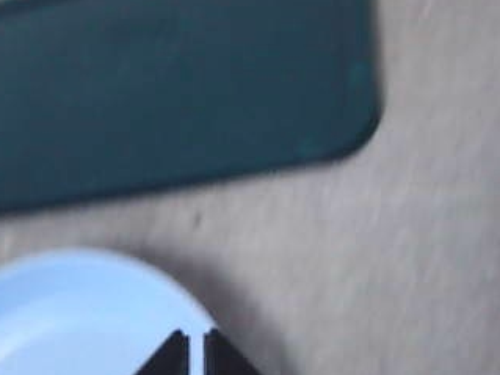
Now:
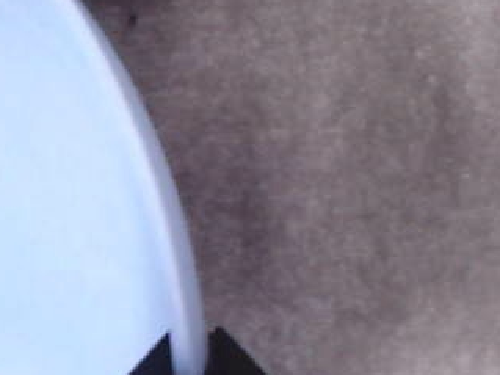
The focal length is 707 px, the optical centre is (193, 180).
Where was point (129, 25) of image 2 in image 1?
[196, 223]
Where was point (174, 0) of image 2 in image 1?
[230, 205]
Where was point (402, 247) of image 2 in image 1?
[399, 367]
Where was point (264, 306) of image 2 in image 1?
out of view
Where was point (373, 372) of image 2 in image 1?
out of view
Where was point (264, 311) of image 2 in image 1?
out of view
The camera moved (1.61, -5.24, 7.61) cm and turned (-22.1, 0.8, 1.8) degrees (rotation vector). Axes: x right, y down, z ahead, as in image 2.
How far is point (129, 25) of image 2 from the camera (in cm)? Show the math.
Same point in image 1: (196, 223)
Lens distortion: small
With the camera's turn undone = (196, 223) rotated by (22.1, -0.8, -1.8) degrees = (183, -58)
Disparity in y = -58 - 25 = -83 px
Pixels from centre = -58 - 180 = -238 px
Depth = (focal length × move down - pixels from centre × move ahead) / disparity = (707 × (-5.24) - (-238) × 7.61) / (-83) = (-3704.68 - (-1811.18)) / (-83) = -1893.5 / (-83) = 22.8 cm
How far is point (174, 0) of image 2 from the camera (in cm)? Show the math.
Same point in image 1: (230, 205)
Lens distortion: small
With the camera's turn undone = (230, 205) rotated by (22.1, -0.8, -1.8) degrees = (218, -79)
Disparity in y = -79 - 0 = -79 px
Pixels from centre = -79 - 180 = -259 px
Depth = (focal length × move down - pixels from centre × move ahead) / disparity = (707 × (-5.24) - (-259) × 7.61) / (-79) = (-3704.68 - (-1970.99)) / (-79) = -1733.69 / (-79) = 21.9 cm
